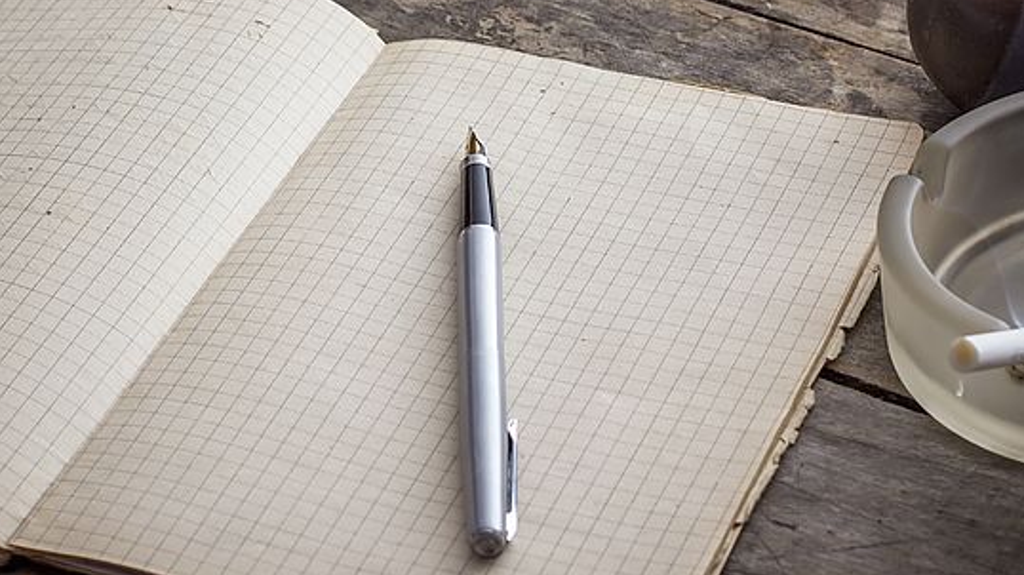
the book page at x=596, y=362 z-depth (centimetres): 66
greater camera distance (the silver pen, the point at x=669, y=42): point at x=669, y=42
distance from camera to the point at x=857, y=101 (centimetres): 74
